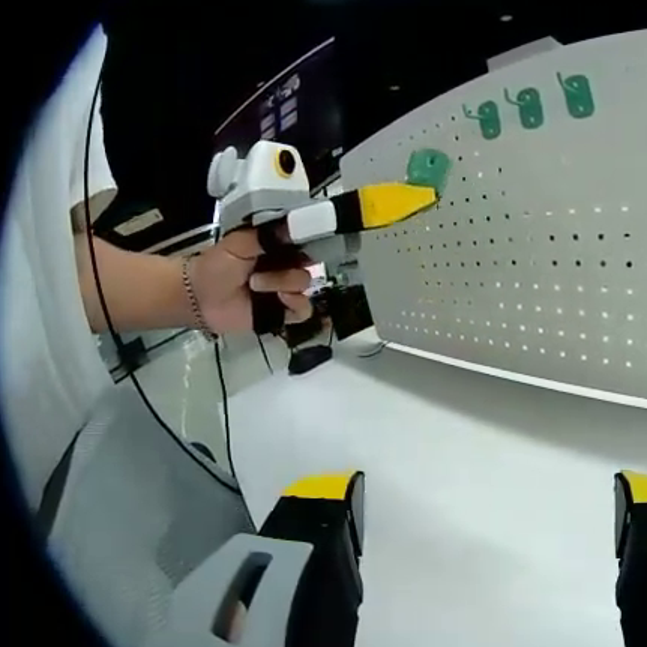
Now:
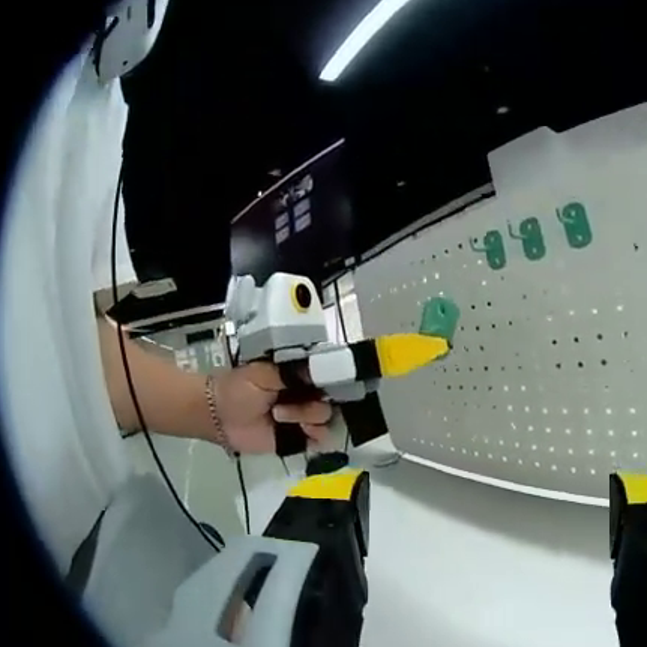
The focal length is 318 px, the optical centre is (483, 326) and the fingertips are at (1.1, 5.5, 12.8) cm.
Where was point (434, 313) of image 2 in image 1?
[422, 164]
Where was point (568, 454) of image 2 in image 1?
[558, 336]
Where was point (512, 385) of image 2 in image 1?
[502, 260]
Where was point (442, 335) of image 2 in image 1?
[430, 184]
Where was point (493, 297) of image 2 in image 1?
[485, 168]
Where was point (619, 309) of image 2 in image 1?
[619, 184]
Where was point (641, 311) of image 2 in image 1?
[644, 187]
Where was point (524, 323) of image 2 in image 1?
[517, 194]
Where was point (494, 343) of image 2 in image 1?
[484, 215]
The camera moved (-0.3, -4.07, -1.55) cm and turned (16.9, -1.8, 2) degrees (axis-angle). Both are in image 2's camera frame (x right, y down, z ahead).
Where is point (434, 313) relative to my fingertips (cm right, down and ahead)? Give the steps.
Same point in image 1: (422, 164)
Lens distortion: too large to triangulate
Depth: about 22.3 cm
Right of the camera = (x - centre x) * depth / focal length = (434 - 483) * 22.3 / 318 = -3.4 cm
Down from the camera = (y - centre y) * depth / focal length = (313 - 326) * 22.3 / 318 = -0.9 cm
Offset = (right, down, depth) - fingertips = (-3.4, -0.9, 22.3) - (1.1, 5.5, 12.8) = (-4.5, -6.4, 9.5) cm
Between the fingers? no
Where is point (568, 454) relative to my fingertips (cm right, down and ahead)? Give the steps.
Same point in image 1: (558, 336)
Lens distortion: too large to triangulate
Depth: about 34.3 cm
Right of the camera: about 10.0 cm
Down from the camera: about 15.0 cm
Offset = (right, down, depth) - fingertips = (10.0, 15.0, 34.3) - (1.1, 5.5, 12.8) = (8.9, 9.5, 21.5) cm
Between the fingers? no
